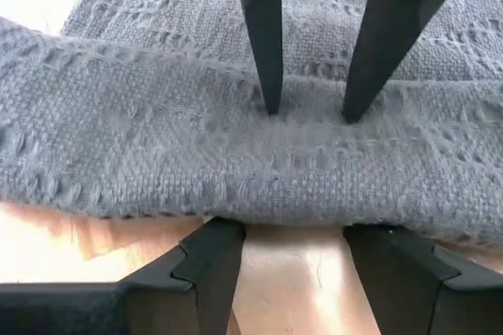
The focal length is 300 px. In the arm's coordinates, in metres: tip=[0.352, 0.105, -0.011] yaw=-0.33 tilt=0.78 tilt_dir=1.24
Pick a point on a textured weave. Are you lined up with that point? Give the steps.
Textured weave: at (125, 129)
Going straight down, the gripper lands at: (300, 219)
Offset right in the image ~ -0.062 m
Offset up in the image ~ 0.026 m
Image right, in the arm's axes = (cos(yaw), sin(yaw)) = (cos(-0.33), sin(-0.33)) = (0.946, -0.324)
Image up, in the arm's axes = (-sin(yaw), cos(yaw)) = (0.324, 0.946)
Move = offset right * image right + offset up * image up = -0.062 * (0.946, -0.324) + 0.026 * (0.324, 0.946) = (-0.050, 0.045) m
Goal = tip + move = (0.352, 0.105) + (-0.050, 0.045) = (0.302, 0.150) m
Length of the move = sqrt((-0.050)**2 + 0.045**2) = 0.067 m
Lined up (within 0.02 m)? 0.067 >= 0.02, so no
